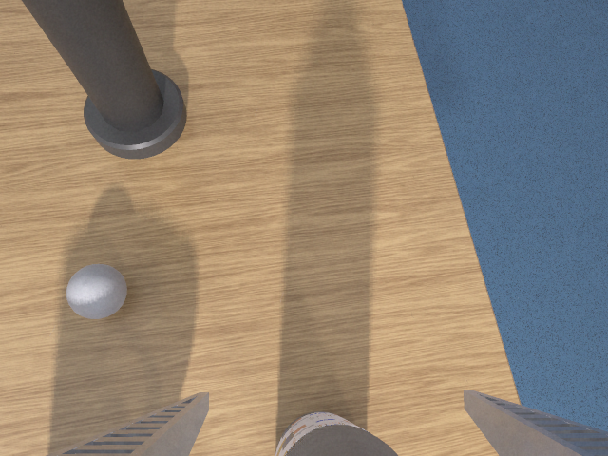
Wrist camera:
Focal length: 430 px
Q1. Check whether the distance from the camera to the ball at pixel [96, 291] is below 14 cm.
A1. No.

